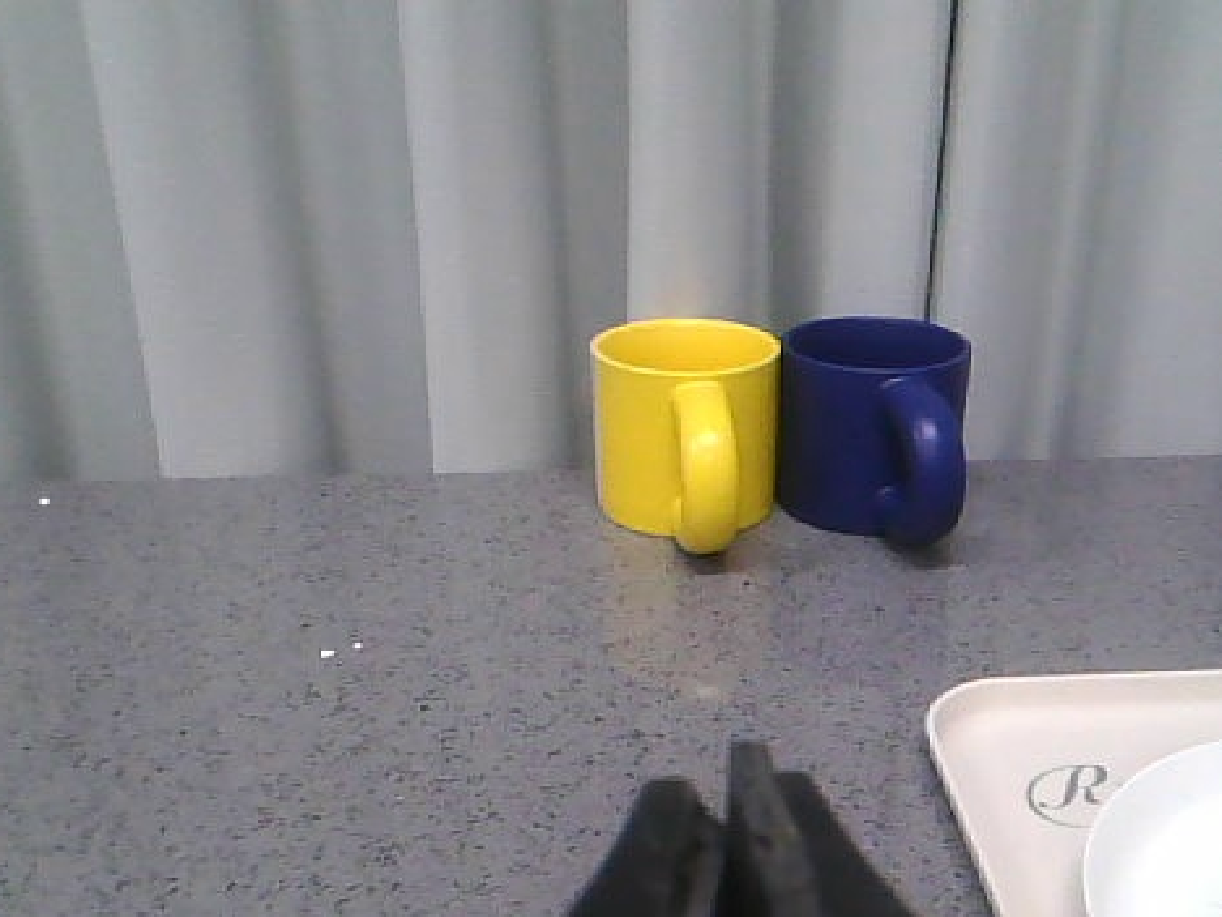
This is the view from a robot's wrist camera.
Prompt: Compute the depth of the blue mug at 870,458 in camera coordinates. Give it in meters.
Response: 0.584 meters

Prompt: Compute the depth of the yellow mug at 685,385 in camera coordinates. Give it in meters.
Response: 0.564 meters

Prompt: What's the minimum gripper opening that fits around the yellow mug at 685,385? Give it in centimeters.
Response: 8.4 centimeters

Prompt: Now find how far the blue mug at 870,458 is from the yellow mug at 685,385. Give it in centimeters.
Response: 9.2 centimeters

